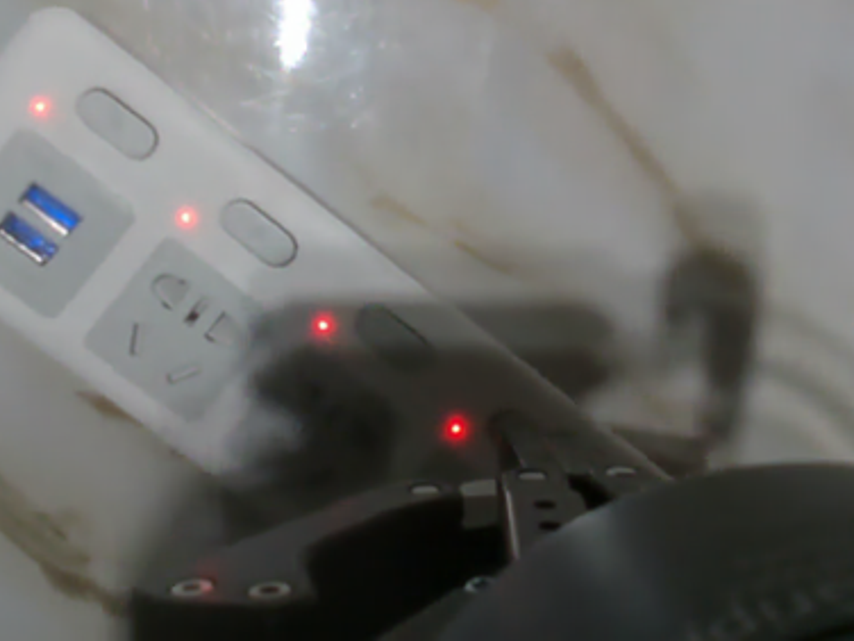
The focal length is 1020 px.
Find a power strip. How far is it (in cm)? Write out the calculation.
Pixel: (87, 201)
Edge pixels: (141, 420), (312, 199)
Apparent size = sqrt((312 - 141)**2 + (420 - 199)**2) = 279 px
Actual size ~ 6.8 cm
Distance from the camera = focal length * actual size / apparent size = 1020 * 6.8 / 279 = 24.9 cm
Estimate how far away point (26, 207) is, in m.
0.244
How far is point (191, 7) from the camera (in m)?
0.272
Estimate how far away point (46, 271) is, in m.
0.246
